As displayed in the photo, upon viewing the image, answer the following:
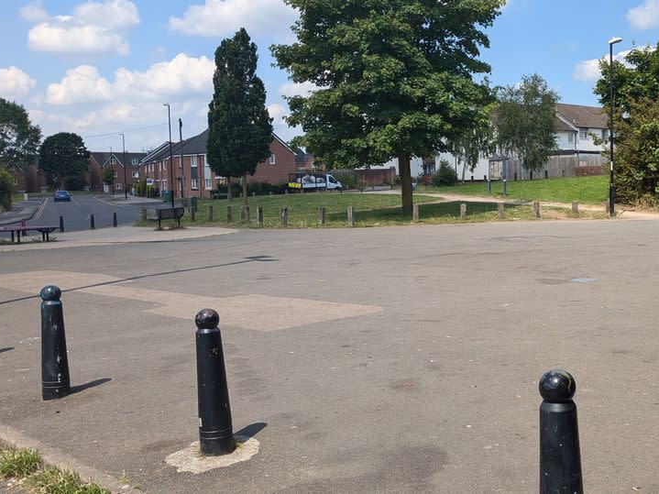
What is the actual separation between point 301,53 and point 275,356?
2575 cm

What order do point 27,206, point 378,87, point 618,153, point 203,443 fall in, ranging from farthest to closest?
point 27,206 > point 618,153 > point 378,87 > point 203,443

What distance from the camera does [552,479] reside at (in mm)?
2785

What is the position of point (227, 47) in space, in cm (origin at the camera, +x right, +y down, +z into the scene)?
(-804, -1581, 5553)

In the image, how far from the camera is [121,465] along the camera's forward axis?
4.32 m

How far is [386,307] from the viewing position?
9.32 m

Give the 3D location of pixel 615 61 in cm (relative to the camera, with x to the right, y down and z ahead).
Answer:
(1505, -975, 3658)

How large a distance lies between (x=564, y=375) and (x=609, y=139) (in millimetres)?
31176

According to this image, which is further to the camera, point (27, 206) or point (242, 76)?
point (27, 206)

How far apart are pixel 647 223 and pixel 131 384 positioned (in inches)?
885

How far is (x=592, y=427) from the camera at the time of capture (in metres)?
4.59

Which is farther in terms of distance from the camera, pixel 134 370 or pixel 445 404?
pixel 134 370

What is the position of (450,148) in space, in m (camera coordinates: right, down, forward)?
(5.56, -4.54, 32.03)

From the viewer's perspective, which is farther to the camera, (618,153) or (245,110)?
(245,110)

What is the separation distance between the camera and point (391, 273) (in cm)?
1290

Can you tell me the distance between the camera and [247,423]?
4.97 m

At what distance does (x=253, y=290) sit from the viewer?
37.3 feet

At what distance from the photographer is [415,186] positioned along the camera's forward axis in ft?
198

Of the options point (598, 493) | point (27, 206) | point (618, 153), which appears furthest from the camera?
point (27, 206)

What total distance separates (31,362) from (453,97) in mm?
25027

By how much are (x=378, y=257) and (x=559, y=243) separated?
490 centimetres

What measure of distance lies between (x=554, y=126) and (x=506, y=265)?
50.9m

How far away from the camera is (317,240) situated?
21.3 metres
